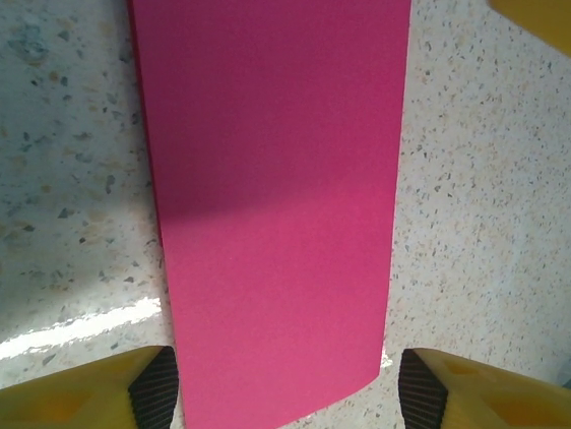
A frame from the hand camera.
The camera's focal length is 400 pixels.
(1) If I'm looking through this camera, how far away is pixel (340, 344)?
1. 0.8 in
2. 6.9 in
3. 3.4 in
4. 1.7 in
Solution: 2. 6.9 in
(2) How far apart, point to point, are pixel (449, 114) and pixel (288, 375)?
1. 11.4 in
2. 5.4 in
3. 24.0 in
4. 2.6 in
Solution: 2. 5.4 in
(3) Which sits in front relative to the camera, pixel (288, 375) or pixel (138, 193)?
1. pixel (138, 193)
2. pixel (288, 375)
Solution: 1. pixel (138, 193)
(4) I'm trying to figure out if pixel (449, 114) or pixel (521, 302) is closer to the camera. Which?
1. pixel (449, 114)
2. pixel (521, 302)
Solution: 1. pixel (449, 114)
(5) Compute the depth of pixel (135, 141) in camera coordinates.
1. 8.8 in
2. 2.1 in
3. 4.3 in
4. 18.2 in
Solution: 3. 4.3 in
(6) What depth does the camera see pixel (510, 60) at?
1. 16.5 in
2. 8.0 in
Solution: 2. 8.0 in
